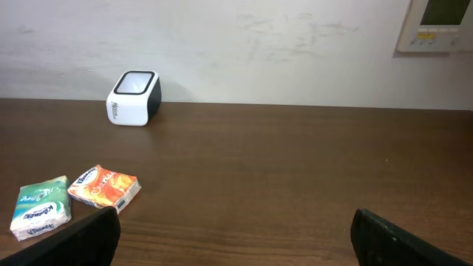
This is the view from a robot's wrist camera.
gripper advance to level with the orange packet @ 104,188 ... 18 cm
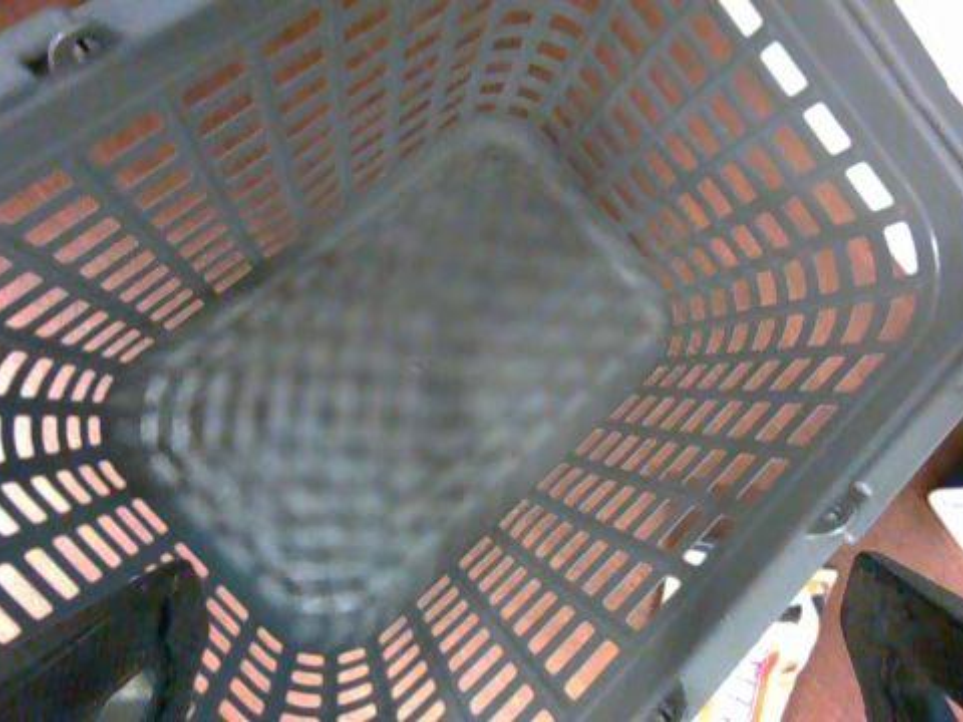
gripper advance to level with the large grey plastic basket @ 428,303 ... 36 cm
